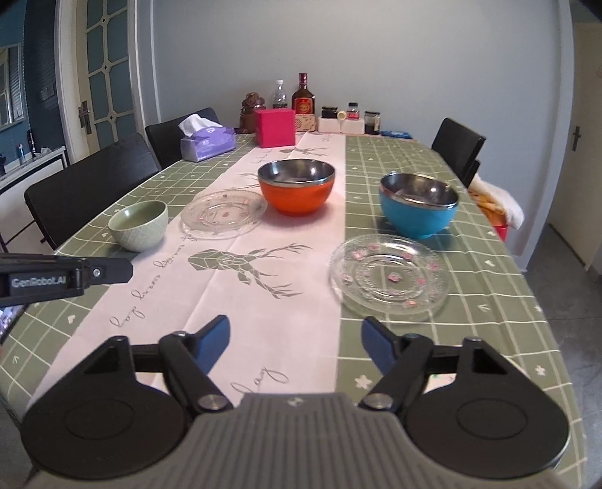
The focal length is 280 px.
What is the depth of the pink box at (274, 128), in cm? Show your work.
Physical span ~ 12.8 cm
Opposite edges: (255, 129), (295, 127)
Span in the image = sqrt((295 - 255)**2 + (129 - 127)**2) = 40 px
Depth = focal length * physical span / span in the image = 280 * 12.8 / 40 = 89.6 cm
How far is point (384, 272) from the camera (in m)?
0.343
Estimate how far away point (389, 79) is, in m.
0.990
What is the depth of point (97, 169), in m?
0.553
